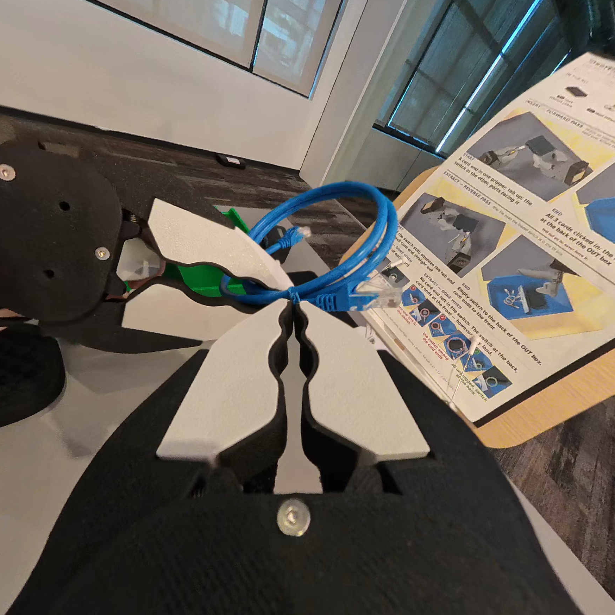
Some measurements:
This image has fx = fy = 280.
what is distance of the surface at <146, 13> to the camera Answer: 2006 millimeters
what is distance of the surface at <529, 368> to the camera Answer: 332 millimeters
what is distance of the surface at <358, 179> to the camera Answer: 4222 millimeters
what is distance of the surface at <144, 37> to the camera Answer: 2037 millimeters
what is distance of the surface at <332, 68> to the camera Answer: 2955 millimeters
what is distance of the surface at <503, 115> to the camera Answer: 393 millimeters
